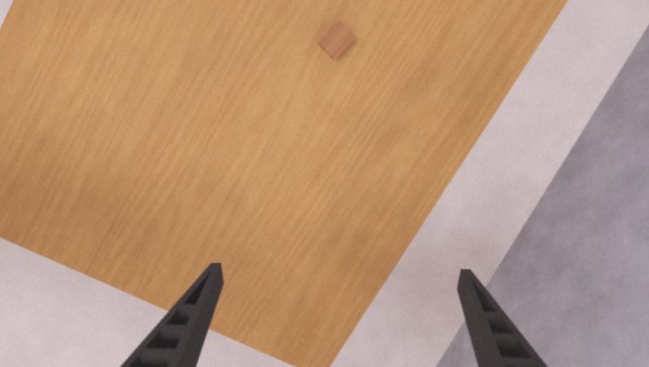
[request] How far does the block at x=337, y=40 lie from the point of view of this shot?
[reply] 37.6 cm
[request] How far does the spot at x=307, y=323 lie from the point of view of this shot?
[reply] 44.5 cm
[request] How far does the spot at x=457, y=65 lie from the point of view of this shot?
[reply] 40.1 cm
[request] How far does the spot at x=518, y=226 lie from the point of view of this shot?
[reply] 44.6 cm
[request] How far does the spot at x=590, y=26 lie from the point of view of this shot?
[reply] 40.7 cm
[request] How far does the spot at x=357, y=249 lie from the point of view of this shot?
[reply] 43.3 cm
